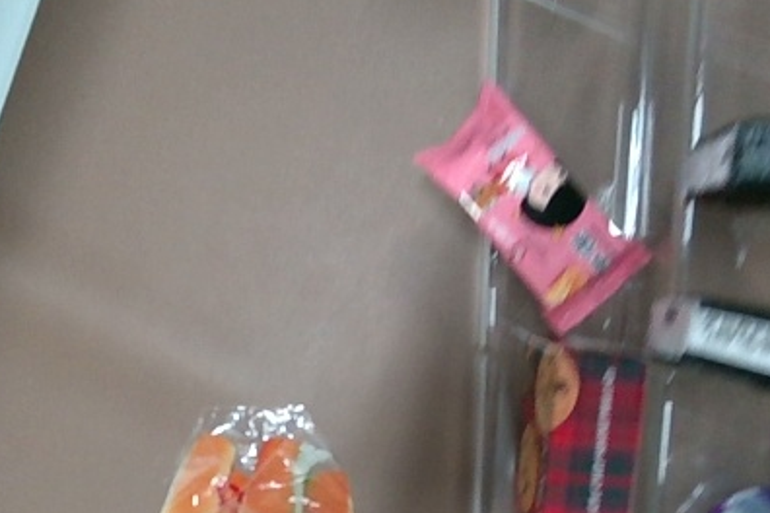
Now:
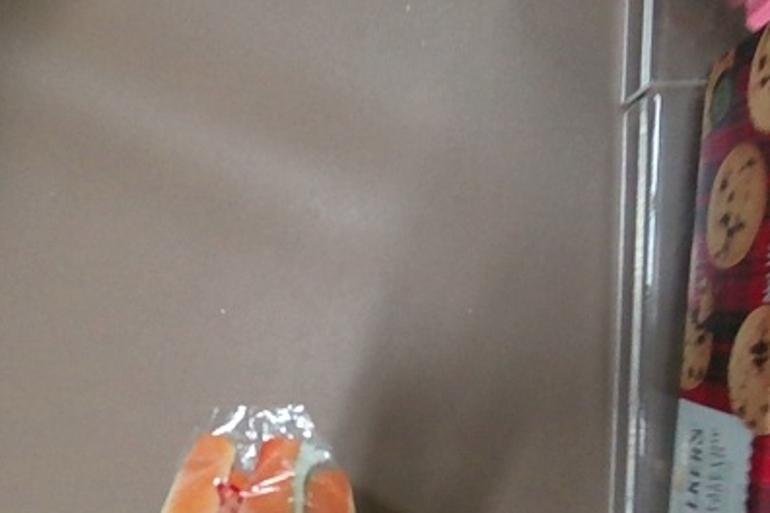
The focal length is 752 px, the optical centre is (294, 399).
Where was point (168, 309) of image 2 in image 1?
[122, 477]
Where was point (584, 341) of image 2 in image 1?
out of view
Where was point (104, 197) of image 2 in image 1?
[71, 386]
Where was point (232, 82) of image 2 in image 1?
[172, 305]
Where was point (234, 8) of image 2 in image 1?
[174, 248]
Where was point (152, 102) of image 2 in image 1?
[110, 315]
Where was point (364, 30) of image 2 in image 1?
[276, 272]
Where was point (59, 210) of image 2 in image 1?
[36, 394]
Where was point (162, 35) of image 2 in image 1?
[117, 265]
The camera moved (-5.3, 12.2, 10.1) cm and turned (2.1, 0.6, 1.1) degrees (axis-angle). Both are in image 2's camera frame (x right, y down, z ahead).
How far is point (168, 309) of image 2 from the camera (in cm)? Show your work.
Match in image 1: (122, 477)
Lens distortion: small
Corrected for the turn = (122, 477) rotated by (-2.1, -0.6, -1.1) degrees = (115, 509)
Shift in y = 509 - 309 = 200 px
Pixels from centre = 509 - 399 = 110 px
Depth = (focal length * move down - pixels from centre * move ahead) / shift = (752 * 12.2 - 110 * 10.1) / 200 = (9174.4 - 1111) / 200 = 8063.4 / 200 = 40.3 cm
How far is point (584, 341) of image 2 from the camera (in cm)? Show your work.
Match in image 1: out of view, so can't triangulate
Estimated depth ≈ 37.4 cm
